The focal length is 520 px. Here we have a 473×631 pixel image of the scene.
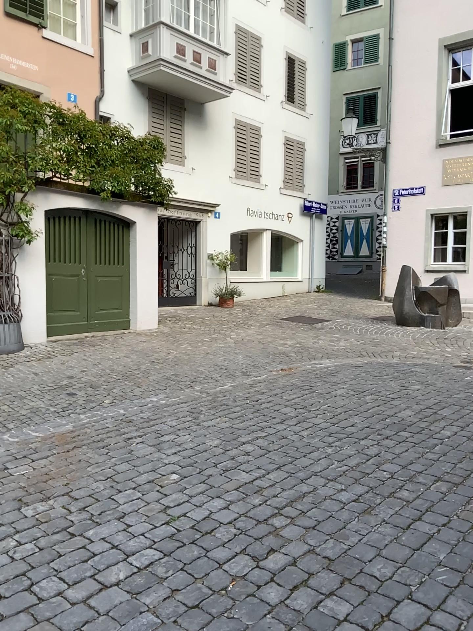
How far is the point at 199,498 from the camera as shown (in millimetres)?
3092

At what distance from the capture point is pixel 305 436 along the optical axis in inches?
164

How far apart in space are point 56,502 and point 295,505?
1.38m

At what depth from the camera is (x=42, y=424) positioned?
444 cm

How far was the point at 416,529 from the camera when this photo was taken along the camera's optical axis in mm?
2740

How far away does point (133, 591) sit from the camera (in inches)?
87.8

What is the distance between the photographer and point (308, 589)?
2.25 meters

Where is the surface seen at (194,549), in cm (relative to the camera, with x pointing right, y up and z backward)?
(-21, -114, -254)

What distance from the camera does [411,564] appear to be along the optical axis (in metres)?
2.43

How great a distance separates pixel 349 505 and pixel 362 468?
0.57 metres

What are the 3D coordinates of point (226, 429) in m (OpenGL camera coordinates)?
(-0.09, -0.95, -4.34)

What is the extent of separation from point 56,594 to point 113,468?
1.30 metres

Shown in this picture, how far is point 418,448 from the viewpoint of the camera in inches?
153

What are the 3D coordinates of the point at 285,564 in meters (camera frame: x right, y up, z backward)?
(0.22, -1.16, -2.42)

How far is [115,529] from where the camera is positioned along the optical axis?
2723 millimetres
